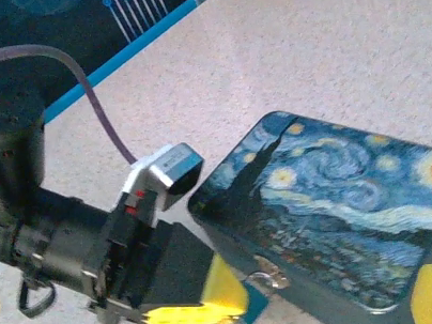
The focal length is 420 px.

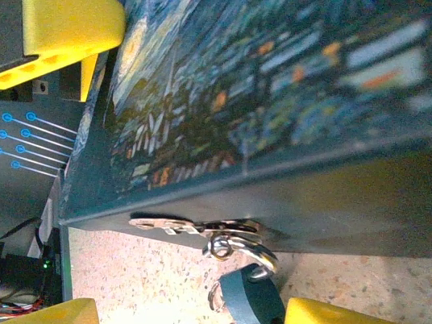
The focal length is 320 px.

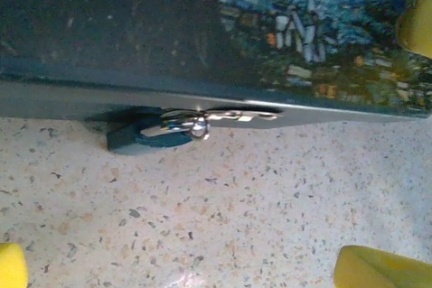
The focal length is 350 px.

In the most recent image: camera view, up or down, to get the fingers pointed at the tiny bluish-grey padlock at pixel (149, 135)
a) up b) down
a) up
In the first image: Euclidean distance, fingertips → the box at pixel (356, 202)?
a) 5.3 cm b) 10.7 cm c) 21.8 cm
c) 21.8 cm
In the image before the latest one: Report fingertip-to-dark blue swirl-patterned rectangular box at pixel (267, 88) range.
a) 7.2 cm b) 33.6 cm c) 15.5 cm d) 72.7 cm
a) 7.2 cm
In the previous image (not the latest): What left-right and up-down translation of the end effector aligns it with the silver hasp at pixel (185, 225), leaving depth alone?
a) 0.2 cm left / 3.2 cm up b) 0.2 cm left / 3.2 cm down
a) 0.2 cm left / 3.2 cm up
